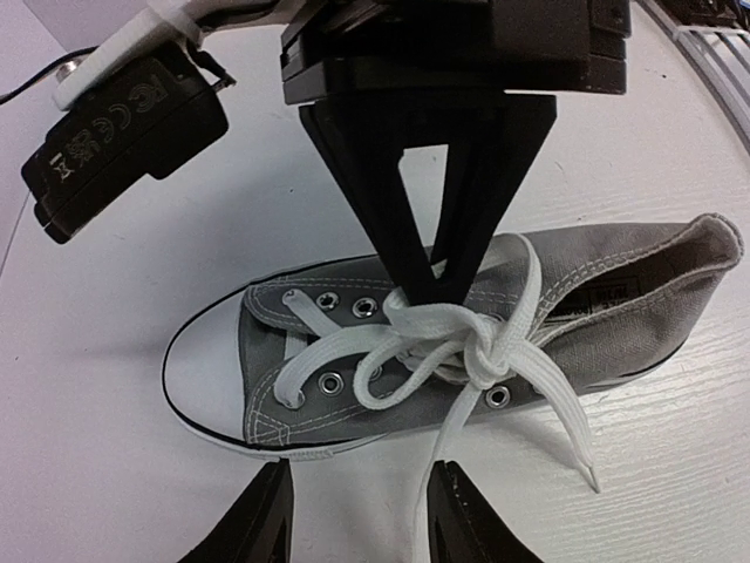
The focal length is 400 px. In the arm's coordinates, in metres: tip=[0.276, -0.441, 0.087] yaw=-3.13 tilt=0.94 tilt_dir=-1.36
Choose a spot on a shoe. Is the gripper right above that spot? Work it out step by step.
Shoe: at (313, 363)
Going straight down, the gripper lands at: (414, 469)
Offset right in the image ~ -0.023 m
Offset up in the image ~ 0.036 m
Image right, in the arm's axes = (cos(yaw), sin(yaw)) = (cos(-3.13), sin(-3.13)) = (-1.000, -0.012)
Image up, in the arm's axes = (-sin(yaw), cos(yaw)) = (0.012, -1.000)
Move = offset right * image right + offset up * image up = -0.023 * (-1.000, -0.012) + 0.036 * (0.012, -1.000) = (0.023, -0.036) m
Target = tip + move = (0.276, -0.441) + (0.023, -0.036) = (0.299, -0.477) m
Length of the move = sqrt(0.023**2 + (-0.036)**2) = 0.043 m
Lined up (within 0.02 m)? 0.043 >= 0.02, so no
